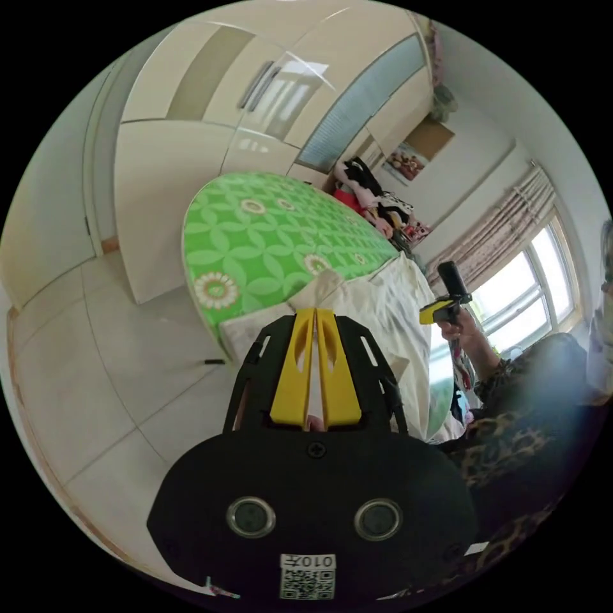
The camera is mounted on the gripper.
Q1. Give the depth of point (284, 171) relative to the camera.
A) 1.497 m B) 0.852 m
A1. B

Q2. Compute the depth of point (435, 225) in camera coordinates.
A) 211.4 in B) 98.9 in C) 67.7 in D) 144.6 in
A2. C

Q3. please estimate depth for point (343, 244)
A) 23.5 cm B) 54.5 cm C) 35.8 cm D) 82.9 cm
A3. B

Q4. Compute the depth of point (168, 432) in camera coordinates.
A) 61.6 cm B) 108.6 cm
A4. A

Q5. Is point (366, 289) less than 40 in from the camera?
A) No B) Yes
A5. B

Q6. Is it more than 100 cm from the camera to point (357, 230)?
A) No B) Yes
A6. A

